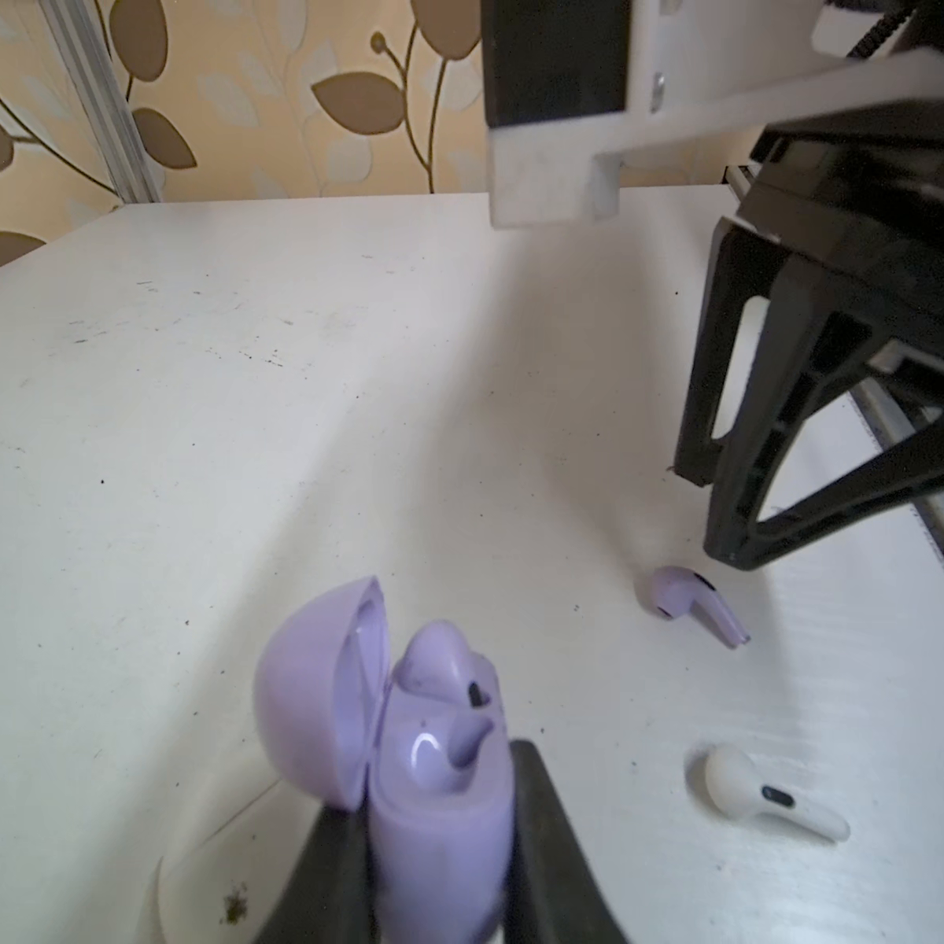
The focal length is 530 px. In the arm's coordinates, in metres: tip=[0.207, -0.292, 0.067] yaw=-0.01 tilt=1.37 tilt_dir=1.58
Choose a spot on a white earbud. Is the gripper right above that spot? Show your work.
White earbud: at (745, 798)
Going straight down, the gripper lands at: (443, 768)
Offset right in the image ≈ 0.071 m
Offset up in the image ≈ 0.013 m, after correcting for the viewing angle (in raw pixels, the point is below the landing spot)
Image right, in the arm's axes = (cos(yaw), sin(yaw)) = (cos(-0.01), sin(-0.01)) = (1.000, -0.010)
Image up, in the arm's axes = (-sin(yaw), cos(yaw)) = (0.010, 1.000)
Move = offset right × image right + offset up × image up = 0.071 × (1.000, -0.010) + 0.013 × (0.010, 1.000) = (0.071, 0.012) m
Goal = tip + move = (0.207, -0.292) + (0.071, 0.012) = (0.278, -0.280) m
Distance to move = √(0.071² + 0.012²) = 0.072 m
Lined up (within 0.02 m)? 0.072 ≥ 0.02, so no
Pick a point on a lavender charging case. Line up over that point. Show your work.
Lavender charging case: at (367, 732)
Going straight down, the gripper lands at: (443, 768)
Offset right in the image ≈ -0.010 m
Offset up in the image ≈ -0.001 m
Image right, in the arm's axes = (cos(yaw), sin(yaw)) = (cos(-0.01), sin(-0.01)) = (1.000, -0.010)
Image up, in the arm's axes = (-sin(yaw), cos(yaw)) = (0.010, 1.000)
Move = offset right × image right + offset up × image up = -0.010 × (1.000, -0.010) + (-0.001) × (0.010, 1.000) = (-0.010, -0.001) m
Goal = tip + move = (0.207, -0.292) + (-0.010, -0.001) = (0.197, -0.293) m
Distance to move = √((-0.010)² + (-0.001)²) = 0.010 m
Lined up before moving (within 0.02 m)? 0.010 < 0.02, so yes
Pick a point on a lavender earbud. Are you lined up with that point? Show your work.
Lavender earbud: at (682, 591)
Going straight down, the gripper lands at: (443, 768)
Offset right in the image ≈ 0.074 m
Offset up in the image ≈ 0.070 m
Image right, in the arm's axes = (cos(yaw), sin(yaw)) = (cos(-0.01), sin(-0.01)) = (1.000, -0.010)
Image up, in the arm's axes = (-sin(yaw), cos(yaw)) = (0.010, 1.000)
Move = offset right × image right + offset up × image up = 0.074 × (1.000, -0.010) + 0.070 × (0.010, 1.000) = (0.075, 0.069) m
Goal = tip + move = (0.207, -0.292) + (0.075, 0.069) = (0.282, -0.223) m
Distance to move = √(0.075² + 0.069²) = 0.102 m
Lined up (within 0.02 m)? 0.102 ≥ 0.02, so no
